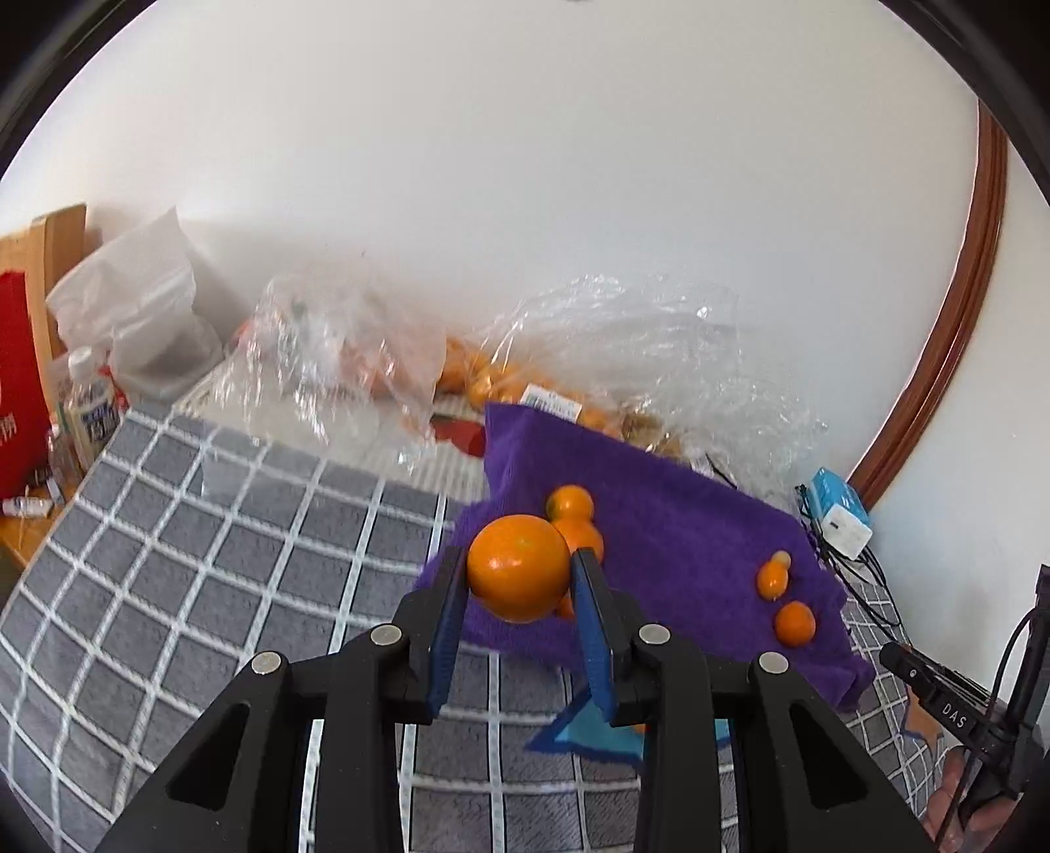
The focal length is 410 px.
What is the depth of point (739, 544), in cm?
35.5
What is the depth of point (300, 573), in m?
0.192
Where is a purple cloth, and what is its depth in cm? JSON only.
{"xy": [687, 543], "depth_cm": 33.1}
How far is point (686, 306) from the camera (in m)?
0.336
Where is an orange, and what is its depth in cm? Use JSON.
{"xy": [519, 558], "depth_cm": 10.3}
